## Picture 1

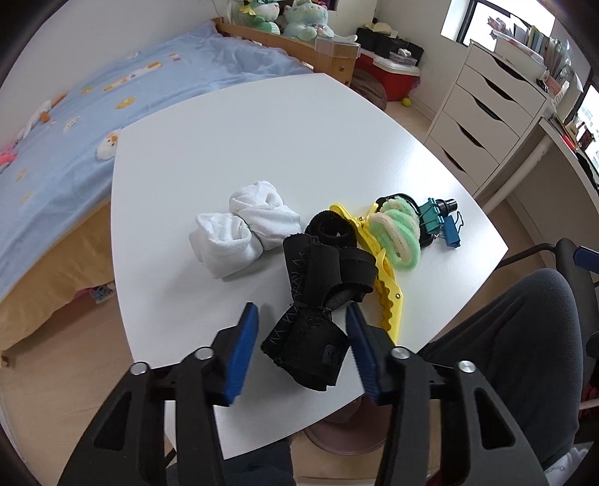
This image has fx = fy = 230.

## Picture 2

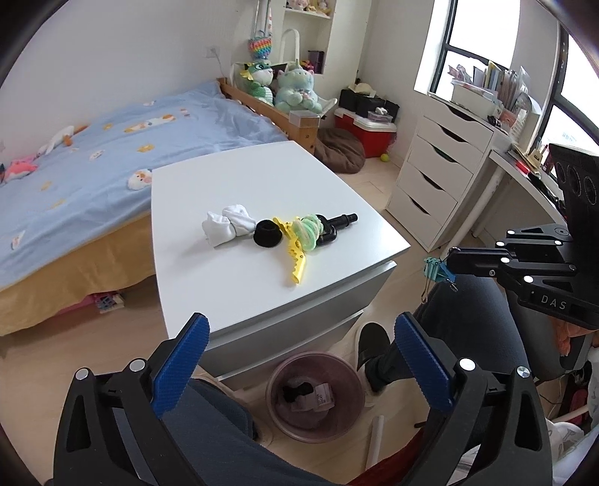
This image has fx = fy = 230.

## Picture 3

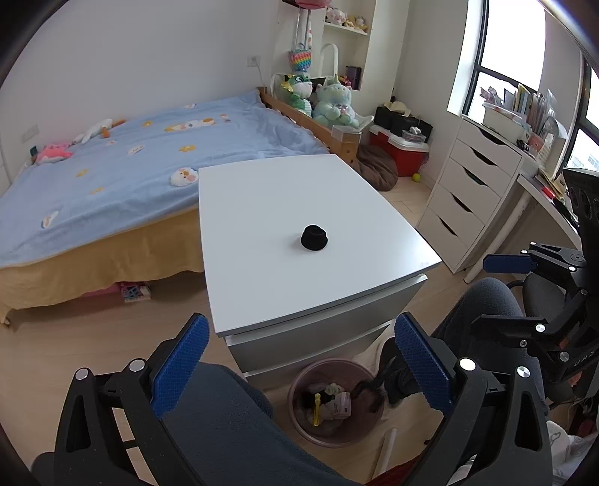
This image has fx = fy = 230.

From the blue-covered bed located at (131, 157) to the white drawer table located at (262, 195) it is twenty-nine inches.
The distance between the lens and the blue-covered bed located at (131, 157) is twenty-seven inches.
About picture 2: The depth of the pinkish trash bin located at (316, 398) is twenty-one inches.
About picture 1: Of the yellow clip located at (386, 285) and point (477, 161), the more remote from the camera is point (477, 161).
